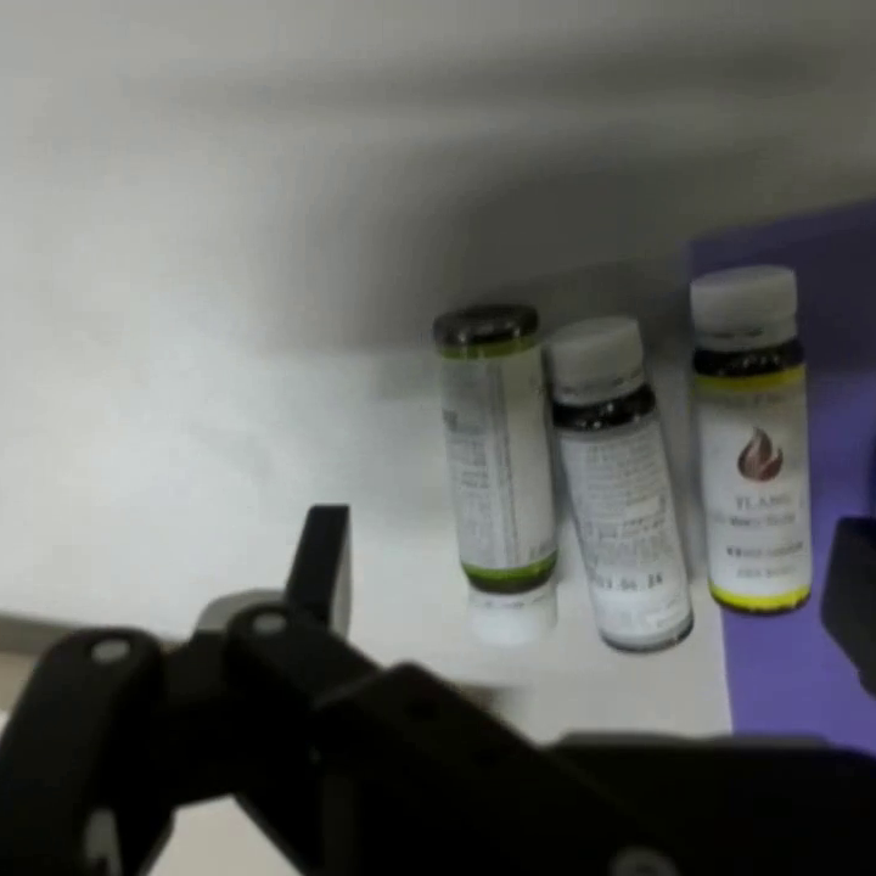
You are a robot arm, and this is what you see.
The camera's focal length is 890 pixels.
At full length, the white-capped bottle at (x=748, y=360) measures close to 80 mm.
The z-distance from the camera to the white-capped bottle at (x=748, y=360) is 192 mm.
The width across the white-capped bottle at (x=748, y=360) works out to 23 mm.
